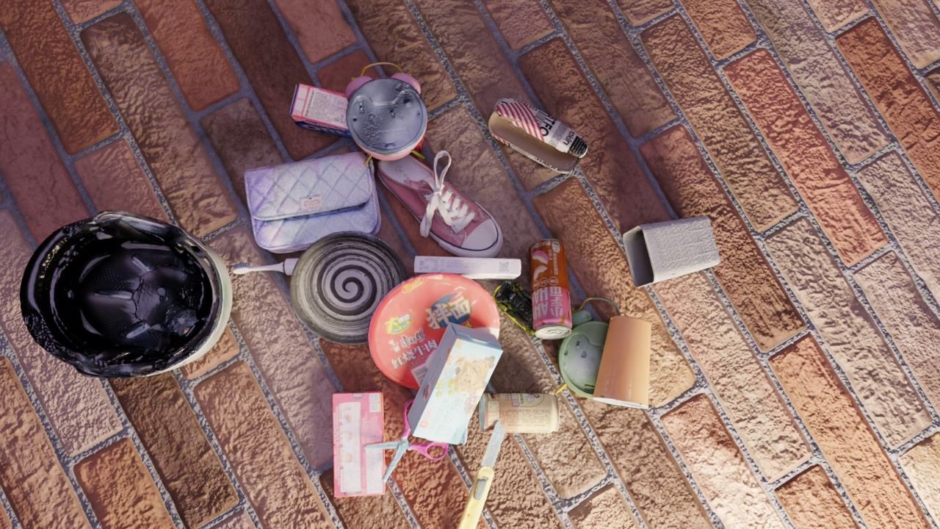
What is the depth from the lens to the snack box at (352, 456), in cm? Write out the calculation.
Edges: (358, 392), (360, 496)
Actual span parallel to the image plane ≈ 15.6 cm
Span in the image = √((360 - 358)² + (496 - 392)²) = 104 px
Focal length ≈ 670 px
Depth = focal length × actual span / span in the image = 670 × 15.6 / 104 = 100.5 cm
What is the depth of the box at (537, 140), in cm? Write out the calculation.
Edges: (495, 105), (584, 156)
Actual span parallel to the image plane ≈ 16.6 cm
Span in the image = √((584 - 495)² + (156 - 105)²) = 103 px
Depth = focal length × actual span / span in the image = 670 × 16.6 / 103 = 108.0 cm
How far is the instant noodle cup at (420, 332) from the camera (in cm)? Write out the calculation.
Edges: (372, 359), (485, 289)
Actual span parallel to the image plane ≈ 19.6 cm
Span in the image = √((485 - 372)² + (359 - 289)²) = 133 px
Depth = focal length × actual span / span in the image = 670 × 19.6 / 133 = 98.7 cm
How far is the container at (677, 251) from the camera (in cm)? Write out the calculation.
Edges: (626, 259), (714, 235)
Actual span parallel to the image plane ≈ 14.1 cm
Span in the image = √((714 - 626)² + (259 - 235)²) = 91 px
Depth = focal length × actual span / span in the image = 670 × 14.1 / 91 = 103.8 cm
